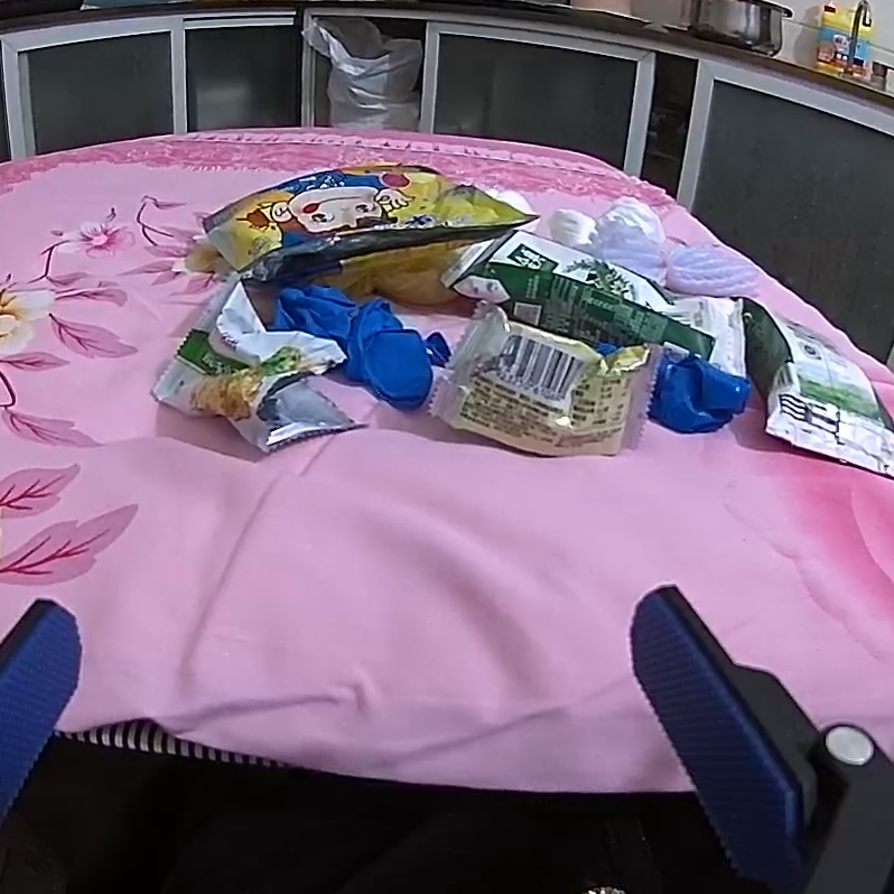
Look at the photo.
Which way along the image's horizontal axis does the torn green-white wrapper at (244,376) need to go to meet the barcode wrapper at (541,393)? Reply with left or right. right
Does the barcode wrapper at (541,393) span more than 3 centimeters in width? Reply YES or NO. YES
